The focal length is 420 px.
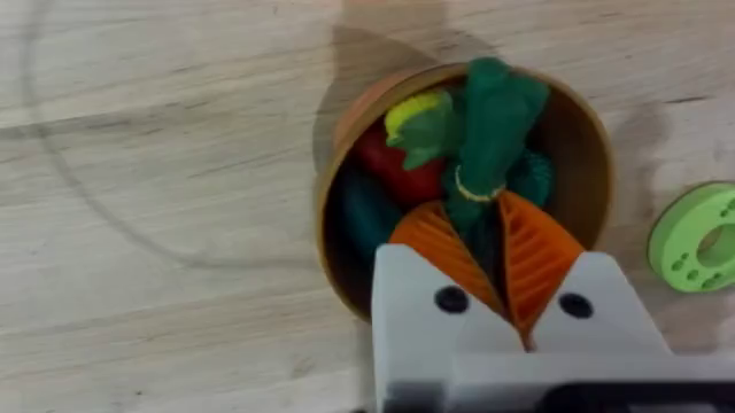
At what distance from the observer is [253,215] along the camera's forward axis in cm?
26.0

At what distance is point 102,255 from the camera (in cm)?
25.8

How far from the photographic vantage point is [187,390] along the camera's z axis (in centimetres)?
30.7

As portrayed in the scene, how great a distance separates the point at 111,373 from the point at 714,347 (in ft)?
1.566

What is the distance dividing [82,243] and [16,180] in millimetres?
48

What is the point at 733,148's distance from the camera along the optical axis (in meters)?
0.282

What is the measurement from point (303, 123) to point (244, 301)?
128 mm

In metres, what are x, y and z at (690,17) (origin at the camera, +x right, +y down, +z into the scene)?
(0.192, -0.113, 0.246)

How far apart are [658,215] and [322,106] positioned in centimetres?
24.9

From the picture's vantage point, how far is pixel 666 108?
26.6 cm

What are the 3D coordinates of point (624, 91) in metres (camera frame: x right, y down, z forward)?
(0.161, -0.074, 0.258)

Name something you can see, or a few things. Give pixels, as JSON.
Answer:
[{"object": "dark green vegetable", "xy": [488, 121]}]

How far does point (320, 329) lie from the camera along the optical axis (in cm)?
29.8

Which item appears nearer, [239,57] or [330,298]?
[239,57]

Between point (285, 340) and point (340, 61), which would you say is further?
point (285, 340)

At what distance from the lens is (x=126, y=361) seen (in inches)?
11.42

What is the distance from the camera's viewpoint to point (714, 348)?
1.164ft
